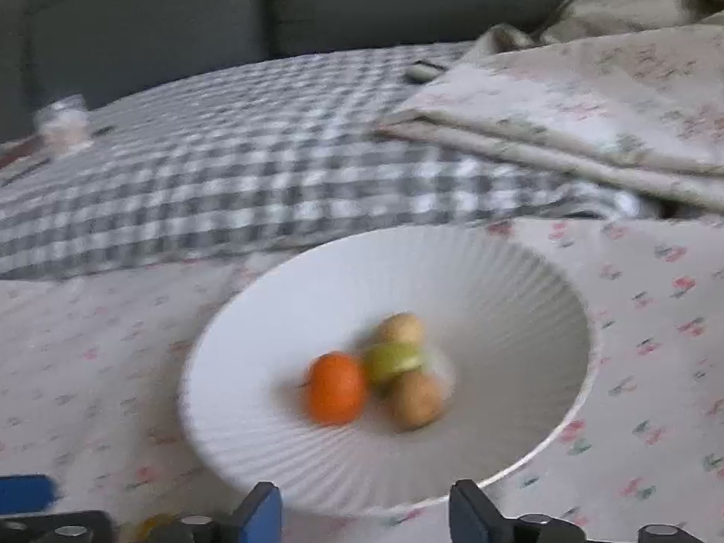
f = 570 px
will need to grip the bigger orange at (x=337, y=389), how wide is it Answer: About 3.0cm.
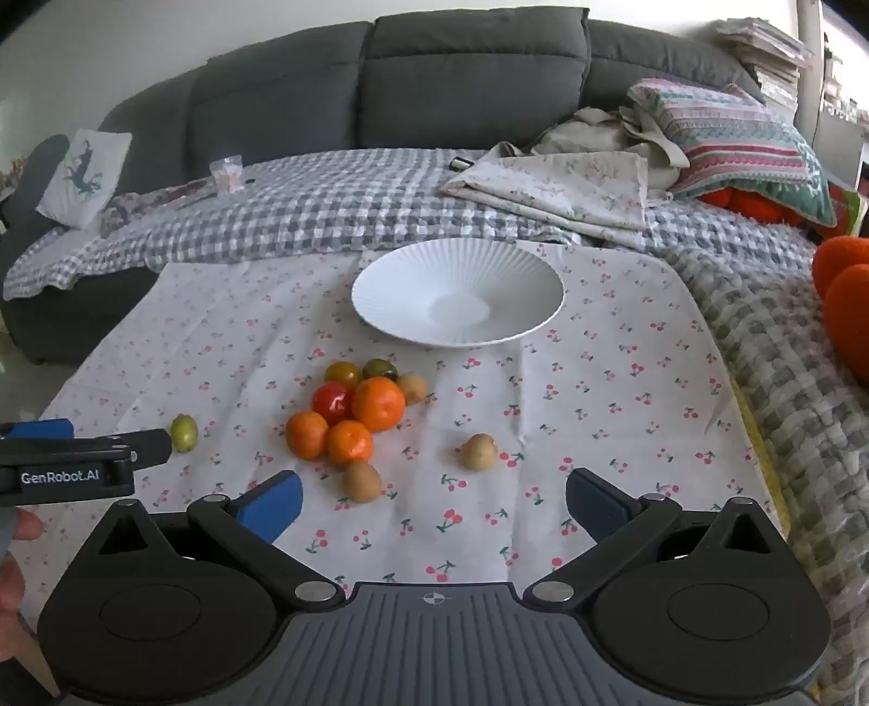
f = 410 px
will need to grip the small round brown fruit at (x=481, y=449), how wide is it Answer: About 2.8cm.
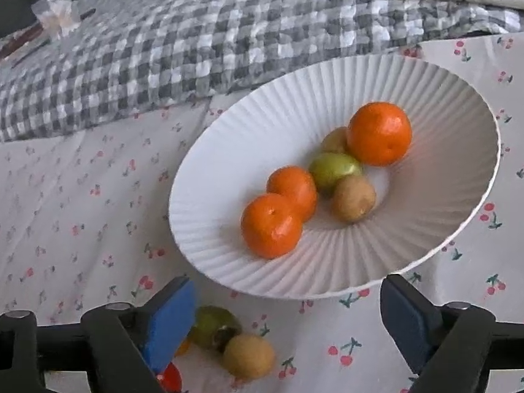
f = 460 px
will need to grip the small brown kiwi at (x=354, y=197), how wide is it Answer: About 2.6cm.
